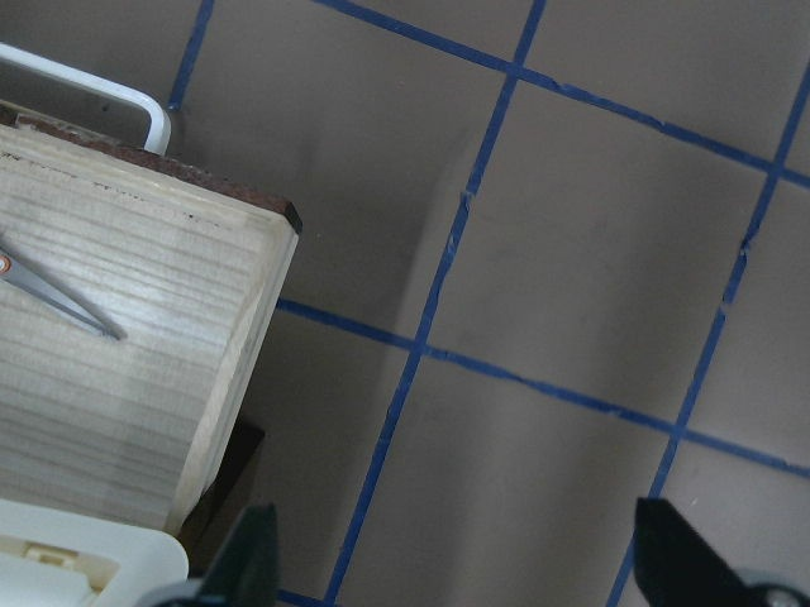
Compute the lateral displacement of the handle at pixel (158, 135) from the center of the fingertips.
Something like 153 millimetres left.
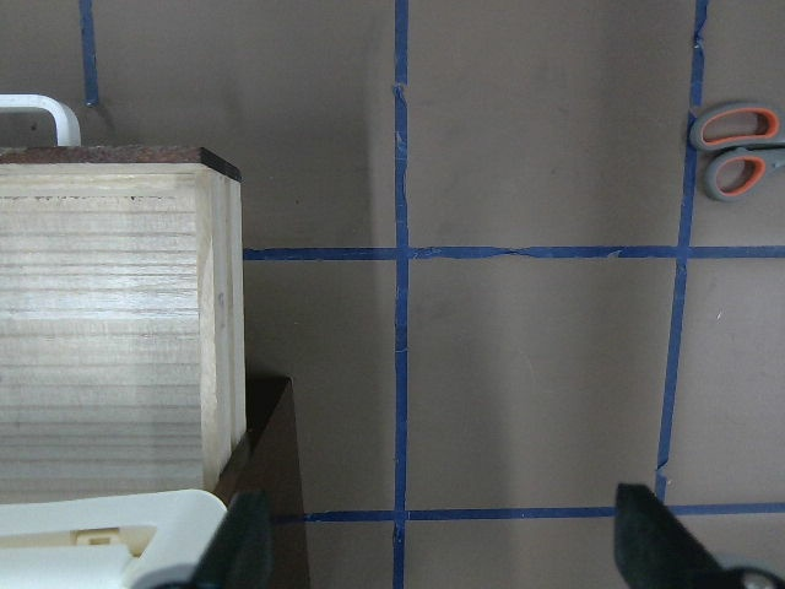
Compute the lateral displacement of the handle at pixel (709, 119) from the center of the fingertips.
Something like 240 millimetres right.
